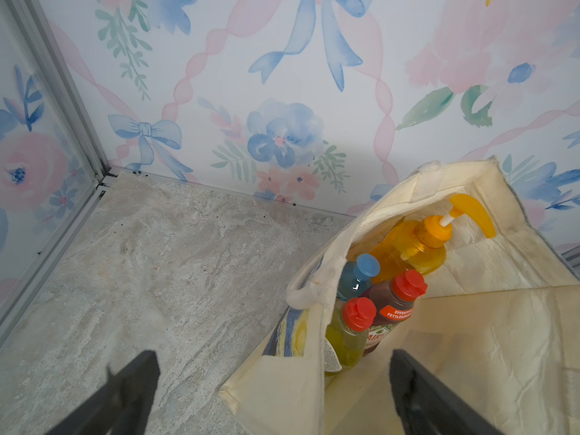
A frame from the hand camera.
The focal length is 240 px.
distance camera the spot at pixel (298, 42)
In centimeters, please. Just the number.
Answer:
36.8
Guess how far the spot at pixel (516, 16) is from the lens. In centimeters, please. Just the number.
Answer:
34.4
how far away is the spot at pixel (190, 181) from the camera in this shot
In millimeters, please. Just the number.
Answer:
566
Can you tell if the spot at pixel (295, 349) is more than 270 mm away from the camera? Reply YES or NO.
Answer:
NO
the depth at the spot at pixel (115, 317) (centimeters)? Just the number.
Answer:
36.0
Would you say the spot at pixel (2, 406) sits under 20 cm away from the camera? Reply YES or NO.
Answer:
NO
